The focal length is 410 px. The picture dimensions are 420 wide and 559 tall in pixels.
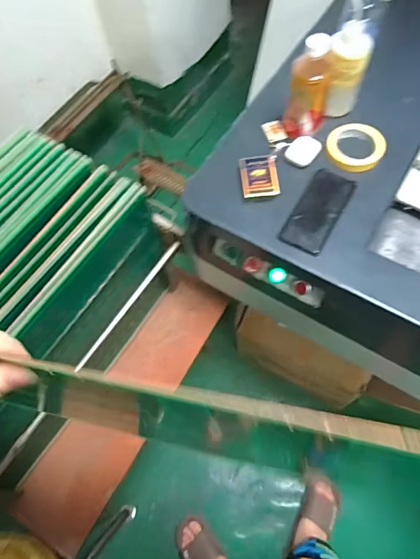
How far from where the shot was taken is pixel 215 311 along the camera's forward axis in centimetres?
100.7

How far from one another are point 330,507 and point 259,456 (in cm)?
24.7

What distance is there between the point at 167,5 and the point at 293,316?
4.056 feet

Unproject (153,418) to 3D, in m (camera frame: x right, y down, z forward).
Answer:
(-0.183, 0.450, 1.323)

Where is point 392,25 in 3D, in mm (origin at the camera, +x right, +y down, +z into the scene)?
(442, -616, 992)

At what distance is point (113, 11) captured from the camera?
1408 mm

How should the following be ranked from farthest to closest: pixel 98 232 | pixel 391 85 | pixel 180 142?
pixel 180 142, pixel 391 85, pixel 98 232

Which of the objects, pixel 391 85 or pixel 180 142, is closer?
pixel 391 85

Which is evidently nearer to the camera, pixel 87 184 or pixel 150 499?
pixel 87 184

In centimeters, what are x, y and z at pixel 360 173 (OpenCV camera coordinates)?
(27.4, -19.2, 74.4)

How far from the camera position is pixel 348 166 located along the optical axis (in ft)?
2.458

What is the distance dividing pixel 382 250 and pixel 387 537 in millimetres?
1034

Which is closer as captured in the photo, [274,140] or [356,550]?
[274,140]

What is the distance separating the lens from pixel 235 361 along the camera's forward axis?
1.423 m

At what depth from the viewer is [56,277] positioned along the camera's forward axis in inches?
26.82

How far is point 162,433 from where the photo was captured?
1.325m

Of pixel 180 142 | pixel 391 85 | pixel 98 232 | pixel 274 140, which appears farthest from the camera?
pixel 180 142

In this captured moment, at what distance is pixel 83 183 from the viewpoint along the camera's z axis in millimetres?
763

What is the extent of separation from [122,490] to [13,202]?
3.138ft

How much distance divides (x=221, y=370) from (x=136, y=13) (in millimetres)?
1273

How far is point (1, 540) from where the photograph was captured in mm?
834

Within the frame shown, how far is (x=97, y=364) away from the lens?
903 mm

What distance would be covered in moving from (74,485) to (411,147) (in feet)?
3.363
